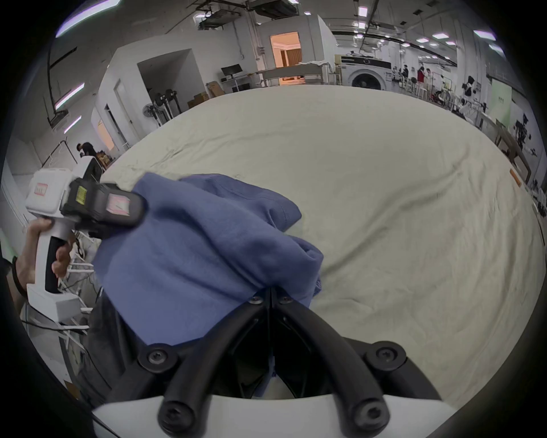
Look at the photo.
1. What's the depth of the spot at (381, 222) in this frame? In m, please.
The depth is 0.119 m.
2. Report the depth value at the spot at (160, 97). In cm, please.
230.0 cm.
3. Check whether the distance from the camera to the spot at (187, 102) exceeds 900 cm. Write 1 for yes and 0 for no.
0
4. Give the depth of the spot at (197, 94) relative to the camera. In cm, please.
Its depth is about 400.7 cm.
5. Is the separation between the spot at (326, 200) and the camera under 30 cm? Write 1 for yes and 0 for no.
1
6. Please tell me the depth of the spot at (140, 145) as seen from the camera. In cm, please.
Somewhere near 57.7 cm.
